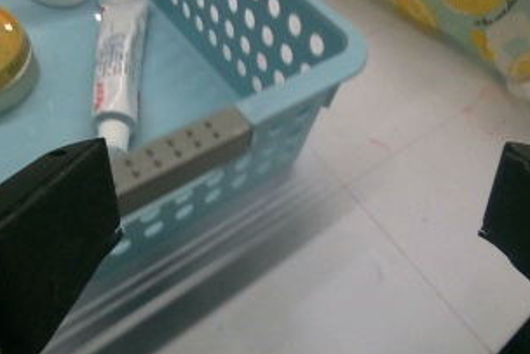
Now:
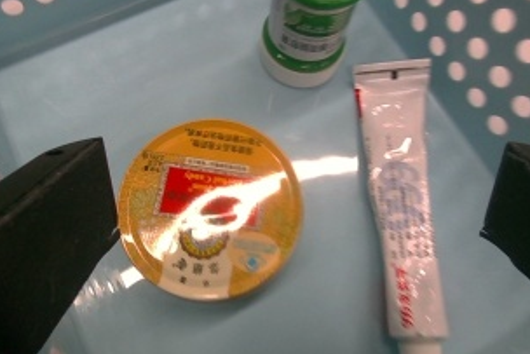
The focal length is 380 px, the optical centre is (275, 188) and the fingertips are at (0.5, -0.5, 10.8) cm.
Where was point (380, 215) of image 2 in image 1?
[97, 62]
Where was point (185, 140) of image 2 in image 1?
out of view
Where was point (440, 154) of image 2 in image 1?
[163, 42]
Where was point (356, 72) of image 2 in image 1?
out of view
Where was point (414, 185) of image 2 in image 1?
[121, 42]
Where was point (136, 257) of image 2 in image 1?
out of view
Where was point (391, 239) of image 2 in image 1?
[98, 70]
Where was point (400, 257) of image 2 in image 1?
[102, 77]
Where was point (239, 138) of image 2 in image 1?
out of view
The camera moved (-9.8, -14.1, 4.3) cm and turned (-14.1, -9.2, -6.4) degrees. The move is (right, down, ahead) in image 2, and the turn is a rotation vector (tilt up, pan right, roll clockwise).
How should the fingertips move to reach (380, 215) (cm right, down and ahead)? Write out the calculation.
In image 1: (97, 62)
Lens distortion: small
Corrected for the turn = (97, 62) rotated by (14.1, 9.2, 6.4) degrees = (171, -60)
Disparity in y = -60 - 215 = -275 px
Pixels from centre = -60 - 188 = -248 px
Depth = (focal length * move down - pixels from centre * move ahead) / disparity = (380 * (-14.1) - (-248) * 4.3) / (-275) = (-5358 - (-1066.4)) / (-275) = -4291.6 / (-275) = 15.6 cm
Right of the camera = (x - centre x) * depth / focal length = (380 - 275) * 15.6 / 380 = 4.3 cm
Down from the camera = (y - centre y) * depth / focal length = (215 - 188) * 15.6 / 380 = 1.1 cm
Offset = (right, down, depth) - fingertips = (4.3, 1.1, 15.6) - (0.5, -0.5, 10.8) = (3.8, 1.6, 4.8) cm
Is that point where the fingertips would close? no
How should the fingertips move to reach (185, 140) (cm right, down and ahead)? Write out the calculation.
In image 1: out of view, so can't triangulate
Depth by eye: about 14.8 cm
Right of the camera = (x - centre x) * depth / focal length = (185 - 275) * 14.8 / 380 = -3.5 cm
Down from the camera = (y - centre y) * depth / focal length = (140 - 188) * 14.8 / 380 = -1.9 cm
Offset = (right, down, depth) - fingertips = (-3.5, -1.9, 14.8) - (0.5, -0.5, 10.8) = (-4.0, -1.4, 4.0) cm
Is that point where the fingertips would close? no
